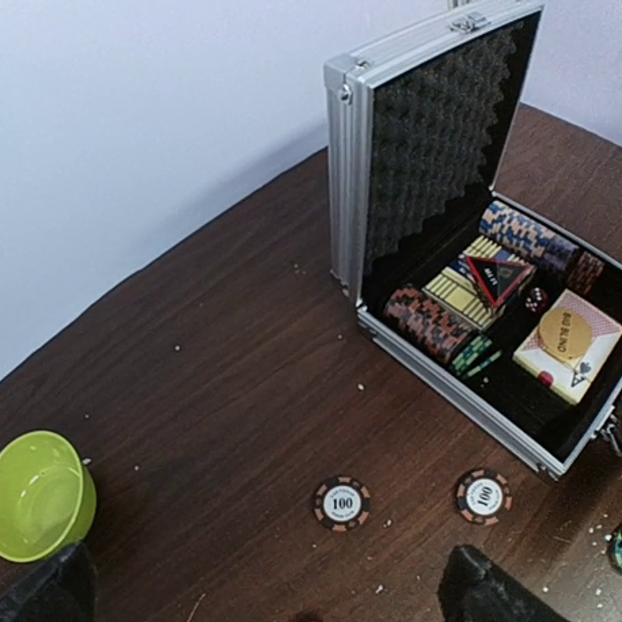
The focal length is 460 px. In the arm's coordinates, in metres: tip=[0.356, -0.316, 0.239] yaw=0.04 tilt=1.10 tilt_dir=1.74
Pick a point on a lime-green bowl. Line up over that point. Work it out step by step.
Lime-green bowl: pixel (38, 499)
Going straight down, the gripper lands at: (347, 619)
Error right in the picture ≈ -0.263 m
Error up in the picture ≈ 0.093 m
Picture right, in the arm's axes = (cos(yaw), sin(yaw)) = (cos(0.04), sin(0.04)) = (0.999, 0.040)
Picture up, in the arm's axes = (-sin(yaw), cos(yaw)) = (-0.040, 0.999)
Move = error right * picture right + error up * picture up = -0.263 * (0.999, 0.040) + 0.093 * (-0.040, 0.999) = (-0.266, 0.082) m
Goal = tip + move = (0.356, -0.316) + (-0.266, 0.082) = (0.090, -0.234) m
Length of the move = sqrt((-0.266)^2 + 0.082^2) = 0.278 m
Lined up to begin with (within 0.02 m)? 0.278 >= 0.02, so no
